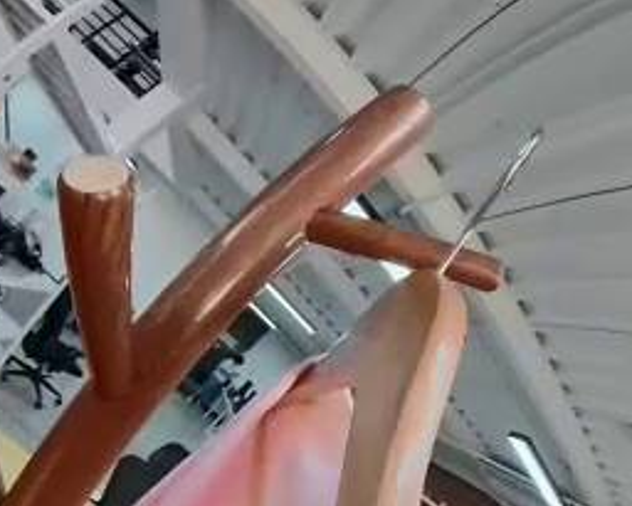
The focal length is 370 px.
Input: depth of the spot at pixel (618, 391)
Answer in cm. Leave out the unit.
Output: 163.5
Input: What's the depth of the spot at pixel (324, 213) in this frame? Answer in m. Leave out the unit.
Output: 0.169
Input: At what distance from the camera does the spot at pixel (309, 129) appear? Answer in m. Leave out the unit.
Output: 2.599
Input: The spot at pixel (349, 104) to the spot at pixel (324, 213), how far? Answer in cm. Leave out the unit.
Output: 181.2
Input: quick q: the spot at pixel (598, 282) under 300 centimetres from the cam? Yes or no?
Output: yes
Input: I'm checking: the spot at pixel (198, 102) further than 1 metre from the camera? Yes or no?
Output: yes
